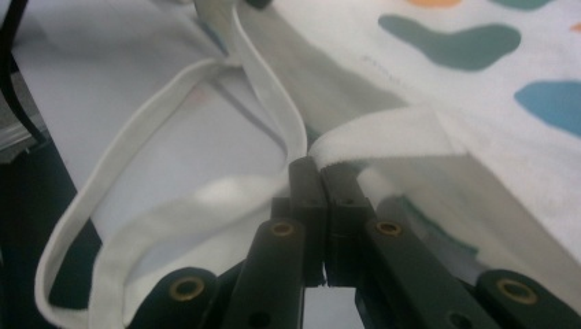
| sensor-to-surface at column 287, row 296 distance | 5.2 centimeters |
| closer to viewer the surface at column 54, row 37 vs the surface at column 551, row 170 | the surface at column 551, row 170 |
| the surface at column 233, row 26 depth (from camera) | 25.7 centimeters |
